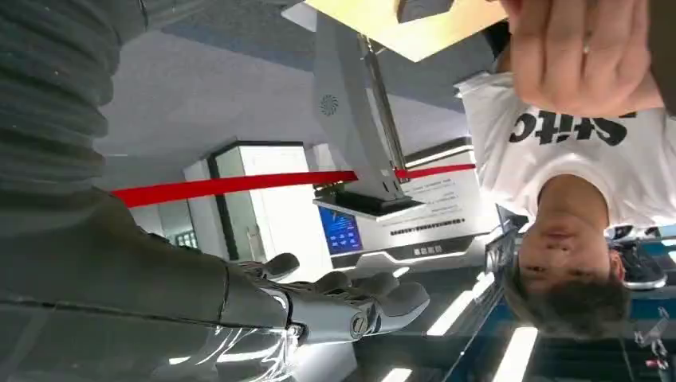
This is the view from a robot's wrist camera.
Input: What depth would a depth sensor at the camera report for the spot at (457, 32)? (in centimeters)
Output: about 57.9 cm
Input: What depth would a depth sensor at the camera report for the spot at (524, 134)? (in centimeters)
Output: about 74.9 cm
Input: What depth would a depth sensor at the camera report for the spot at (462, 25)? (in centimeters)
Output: about 56.0 cm
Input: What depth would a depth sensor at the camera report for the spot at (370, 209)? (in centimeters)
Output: about 149.5 cm
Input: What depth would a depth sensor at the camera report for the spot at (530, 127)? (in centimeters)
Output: about 73.9 cm
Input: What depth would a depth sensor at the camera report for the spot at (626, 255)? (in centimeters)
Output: about 201.9 cm
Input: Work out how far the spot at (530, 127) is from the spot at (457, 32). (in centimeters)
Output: about 29.7 cm
